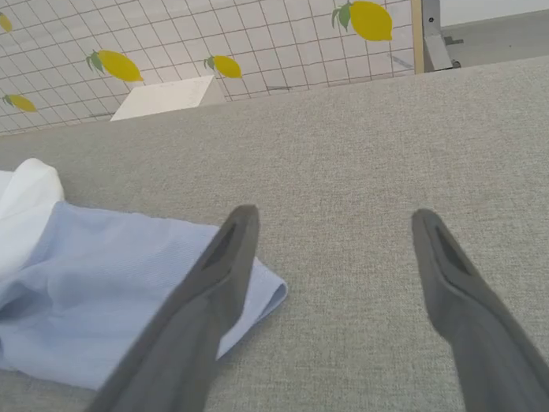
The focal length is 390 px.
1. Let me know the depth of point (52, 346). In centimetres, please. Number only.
21.9
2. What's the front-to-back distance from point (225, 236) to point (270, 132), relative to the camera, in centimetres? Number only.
22.1
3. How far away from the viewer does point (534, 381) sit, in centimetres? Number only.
6.1
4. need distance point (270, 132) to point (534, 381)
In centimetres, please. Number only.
27.3
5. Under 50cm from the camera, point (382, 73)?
no
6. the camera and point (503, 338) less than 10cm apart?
yes
